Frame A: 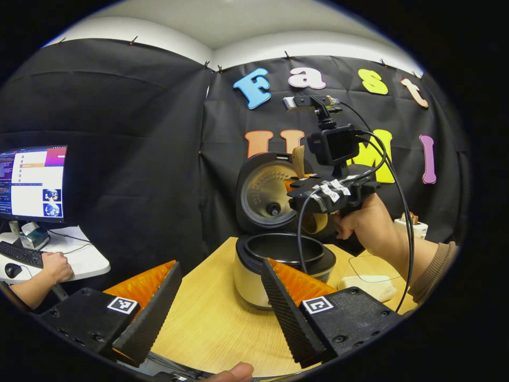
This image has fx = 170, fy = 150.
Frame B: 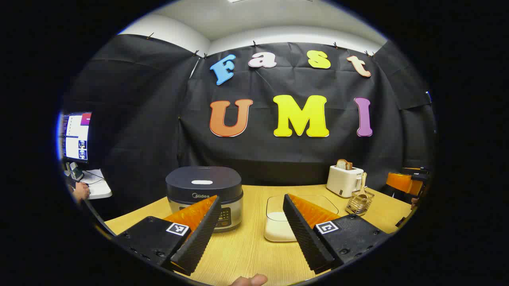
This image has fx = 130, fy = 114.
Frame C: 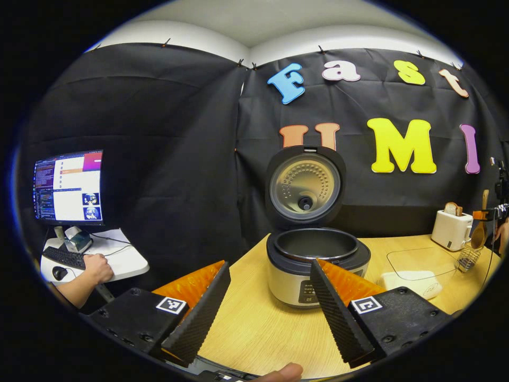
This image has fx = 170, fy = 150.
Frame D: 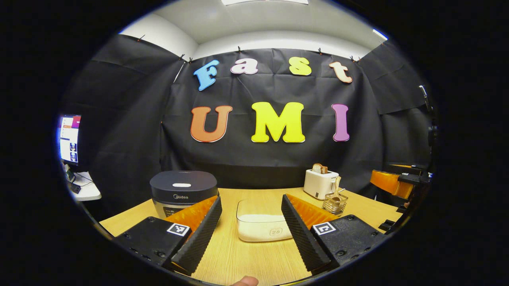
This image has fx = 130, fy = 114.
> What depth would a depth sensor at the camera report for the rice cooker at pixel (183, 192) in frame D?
24.7 cm.
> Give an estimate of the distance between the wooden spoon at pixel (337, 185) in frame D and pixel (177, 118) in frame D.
107.5 cm.
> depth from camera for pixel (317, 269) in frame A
27.1 cm.
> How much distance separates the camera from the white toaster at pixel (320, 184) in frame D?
53.8 cm.
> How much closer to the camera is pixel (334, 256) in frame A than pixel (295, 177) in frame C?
9.0 cm.
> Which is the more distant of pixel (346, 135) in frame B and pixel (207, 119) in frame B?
Pixel (207, 119) in frame B.
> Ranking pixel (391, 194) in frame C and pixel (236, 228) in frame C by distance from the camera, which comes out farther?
Pixel (236, 228) in frame C.
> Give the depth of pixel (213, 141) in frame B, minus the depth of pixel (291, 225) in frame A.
31.7 cm.
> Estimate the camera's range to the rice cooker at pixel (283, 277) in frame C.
25.7 cm.
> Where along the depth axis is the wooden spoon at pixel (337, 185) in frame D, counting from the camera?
39.5 cm.
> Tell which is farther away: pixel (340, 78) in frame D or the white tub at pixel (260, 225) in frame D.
Pixel (340, 78) in frame D.
